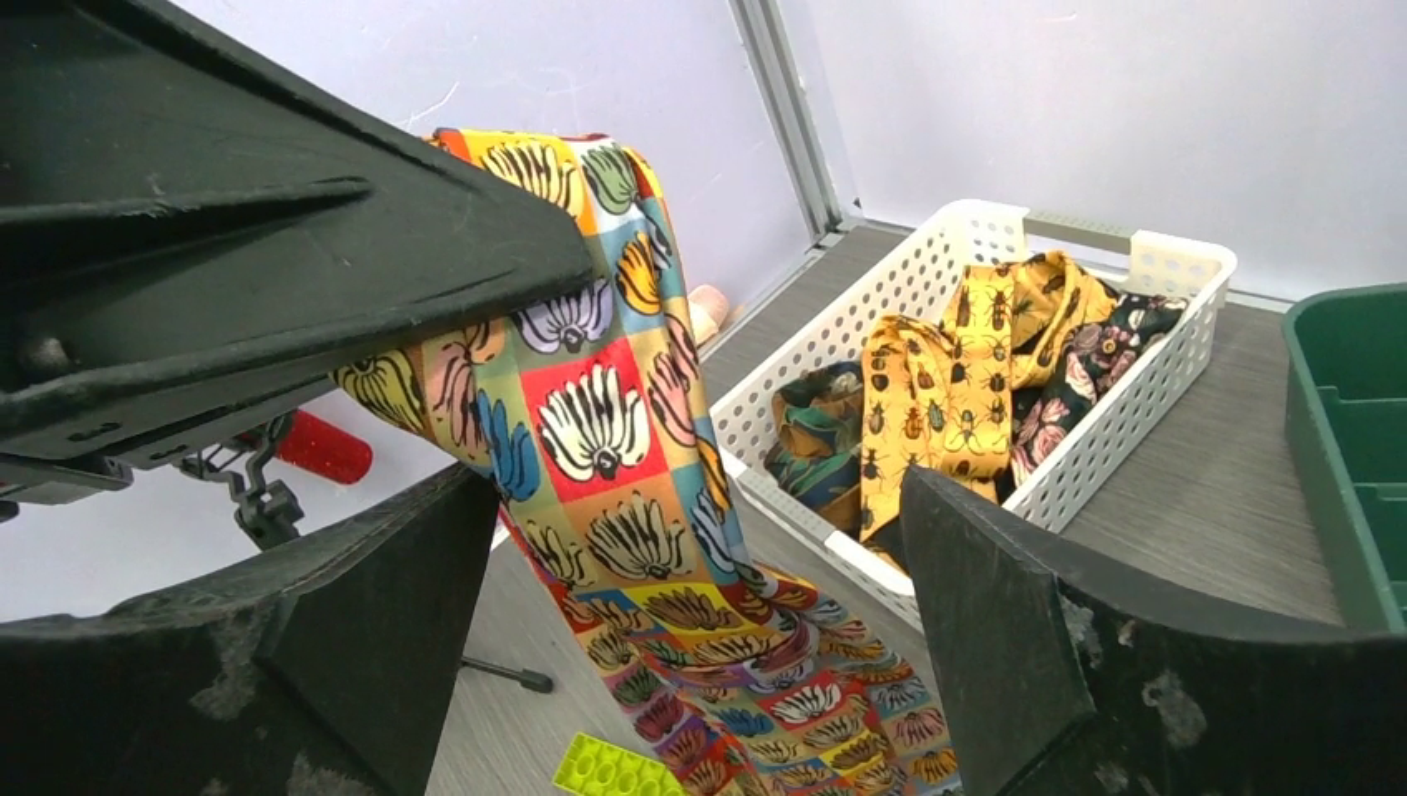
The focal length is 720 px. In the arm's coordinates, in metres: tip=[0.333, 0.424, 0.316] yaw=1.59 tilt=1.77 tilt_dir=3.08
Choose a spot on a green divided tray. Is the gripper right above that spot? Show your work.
Green divided tray: at (1346, 327)
Going straight down, the gripper lands at: (692, 481)
Gap right in the image ≈ 0.282 m
Gap up in the image ≈ 0.214 m
Image right, in the arm's axes = (cos(yaw), sin(yaw)) = (cos(1.59), sin(1.59)) = (-0.019, 1.000)
Image up, in the arm's axes = (-sin(yaw), cos(yaw)) = (-1.000, -0.019)
Move = gap right × image right + gap up × image up = 0.282 × (-0.019, 1.000) + 0.214 × (-1.000, -0.019) = (-0.219, 0.278) m
Target = tip + move = (0.333, 0.424) + (-0.219, 0.278) = (0.114, 0.702) m
Distance to move = √((-0.219)² + 0.278²) = 0.354 m
Lined up (within 0.02 m)? 0.354 ≥ 0.02, so no
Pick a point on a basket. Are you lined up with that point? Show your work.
Basket: at (1150, 264)
Going straight down, the gripper lands at: (692, 481)
Gap right in the image ≈ 0.227 m
Gap up in the image ≈ 0.308 m
Image right, in the arm's axes = (cos(yaw), sin(yaw)) = (cos(1.59), sin(1.59)) = (-0.019, 1.000)
Image up, in the arm's axes = (-sin(yaw), cos(yaw)) = (-1.000, -0.019)
Move = gap right × image right + gap up × image up = 0.227 × (-0.019, 1.000) + 0.308 × (-1.000, -0.019) = (-0.312, 0.221) m
Target = tip + move = (0.333, 0.424) + (-0.312, 0.221) = (0.021, 0.645) m
Distance to move = √((-0.312)² + 0.221²) = 0.382 m
Lined up (within 0.02 m)? 0.382 ≥ 0.02, so no
